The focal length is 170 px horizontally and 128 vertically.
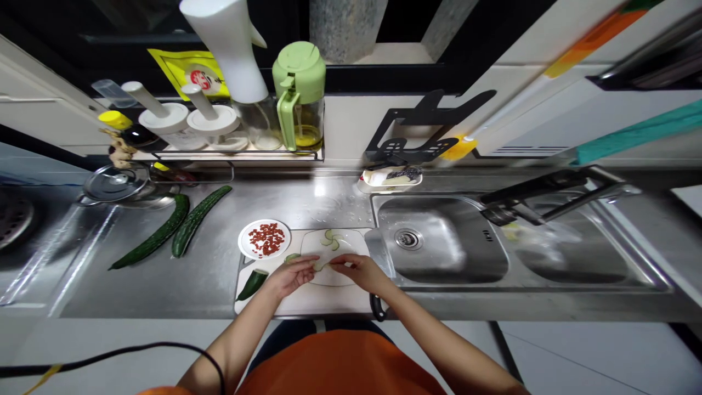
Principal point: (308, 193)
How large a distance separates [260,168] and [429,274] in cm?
78.0

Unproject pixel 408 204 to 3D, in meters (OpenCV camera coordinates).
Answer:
(0.398, 0.056, 0.695)

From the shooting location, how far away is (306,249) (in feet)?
1.59

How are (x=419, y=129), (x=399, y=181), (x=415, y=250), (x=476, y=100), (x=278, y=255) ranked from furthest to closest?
1. (x=415, y=250)
2. (x=399, y=181)
3. (x=278, y=255)
4. (x=419, y=129)
5. (x=476, y=100)

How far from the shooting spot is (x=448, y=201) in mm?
626

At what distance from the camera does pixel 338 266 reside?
0.36 metres

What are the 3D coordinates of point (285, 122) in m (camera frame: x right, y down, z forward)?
(-0.030, -0.124, 0.226)

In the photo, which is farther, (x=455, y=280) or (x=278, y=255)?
(x=455, y=280)

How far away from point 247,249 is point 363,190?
435 millimetres

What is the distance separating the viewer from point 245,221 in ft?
1.82

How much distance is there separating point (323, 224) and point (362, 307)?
28.1 centimetres

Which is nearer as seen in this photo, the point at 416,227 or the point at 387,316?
the point at 387,316

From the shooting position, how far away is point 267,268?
0.48 metres

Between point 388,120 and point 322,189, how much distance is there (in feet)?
1.04

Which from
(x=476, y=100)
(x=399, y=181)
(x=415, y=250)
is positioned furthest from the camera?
(x=415, y=250)

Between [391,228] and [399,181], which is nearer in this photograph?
[399,181]

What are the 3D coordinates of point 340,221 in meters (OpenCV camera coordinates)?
(0.100, 0.113, 0.547)

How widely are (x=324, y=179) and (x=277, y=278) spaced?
0.42 m

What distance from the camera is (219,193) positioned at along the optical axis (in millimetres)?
577

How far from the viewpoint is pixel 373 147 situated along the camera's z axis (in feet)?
1.53

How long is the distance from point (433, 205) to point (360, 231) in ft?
1.29

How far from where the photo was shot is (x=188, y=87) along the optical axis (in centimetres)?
22.8

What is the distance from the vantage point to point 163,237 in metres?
0.51
